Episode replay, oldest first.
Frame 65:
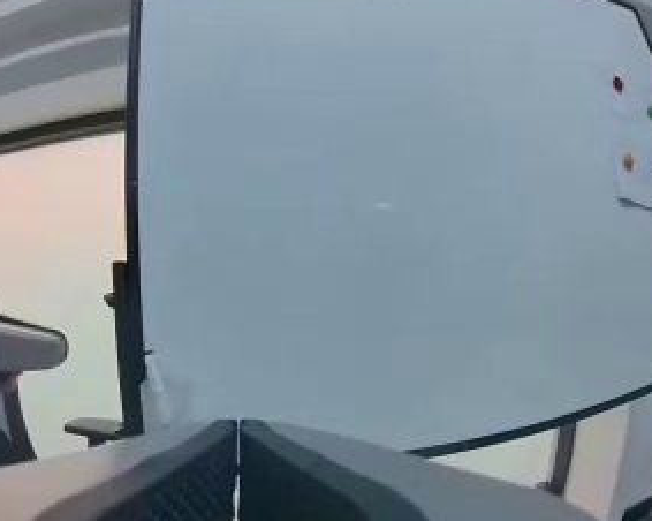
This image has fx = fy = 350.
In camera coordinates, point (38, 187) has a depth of 1175 mm.
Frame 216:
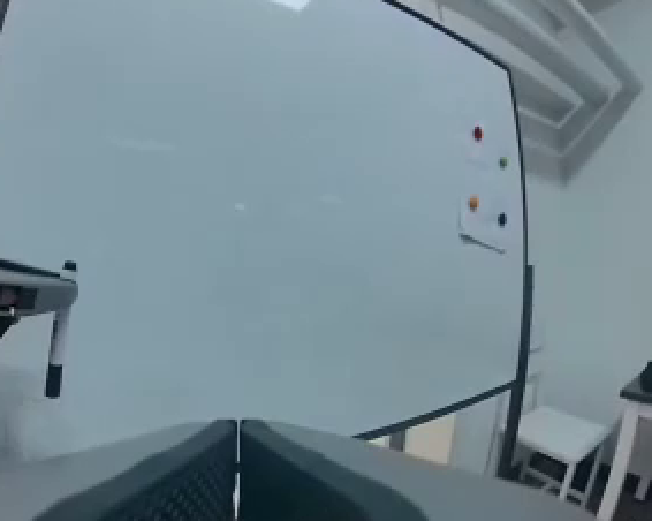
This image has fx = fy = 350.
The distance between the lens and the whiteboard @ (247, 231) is 493 mm.
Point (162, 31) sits 414 mm from the camera.
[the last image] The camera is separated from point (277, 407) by 519 mm.
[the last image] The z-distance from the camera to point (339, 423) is 587 mm.
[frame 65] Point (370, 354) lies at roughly 508 mm from the camera.
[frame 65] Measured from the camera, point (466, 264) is 541 mm away.
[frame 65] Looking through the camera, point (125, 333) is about 439 mm away.
